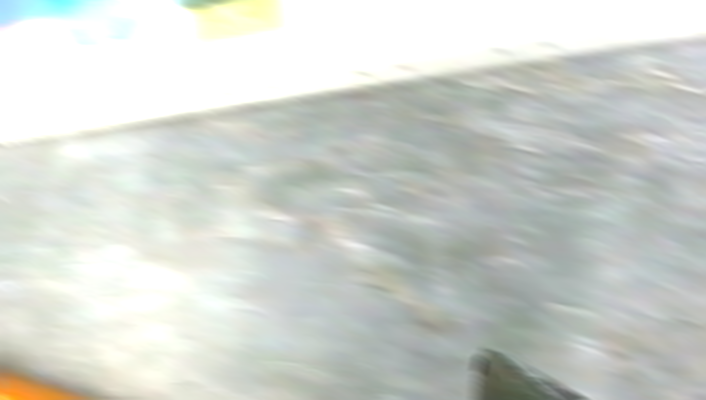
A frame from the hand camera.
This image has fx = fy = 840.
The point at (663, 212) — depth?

26.9 cm

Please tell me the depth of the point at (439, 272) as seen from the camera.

27.2 cm

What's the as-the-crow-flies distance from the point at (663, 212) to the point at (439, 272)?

6.9 cm

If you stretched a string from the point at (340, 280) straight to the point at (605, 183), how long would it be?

8.7 cm

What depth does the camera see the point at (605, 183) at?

27.2 cm

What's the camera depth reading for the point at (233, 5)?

25.8 cm

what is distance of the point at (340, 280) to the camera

27.4 cm

